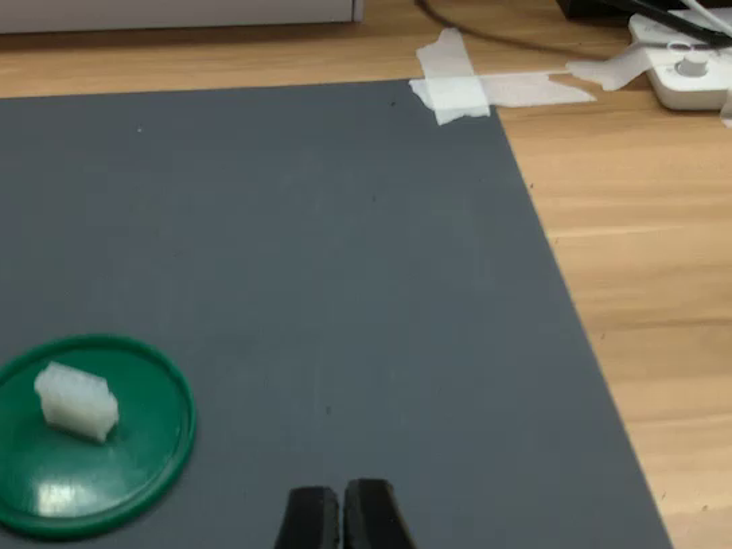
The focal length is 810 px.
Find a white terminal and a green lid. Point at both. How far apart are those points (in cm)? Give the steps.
White terminal: at (76, 401), depth ≈ 29.5 cm
Green lid: at (140, 464), depth ≈ 29.5 cm
Gap across the image ≈ 3.2 cm
Depth gap = 29.5 - 29.5 = 0.0 cm
Total distance = sqrt(gap across the image^2 + depth gap^2) = sqrt(3.2^2 + 0.0^2) = 3.2 cm
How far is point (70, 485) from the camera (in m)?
0.290
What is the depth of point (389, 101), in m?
0.438
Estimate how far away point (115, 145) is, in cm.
42.1
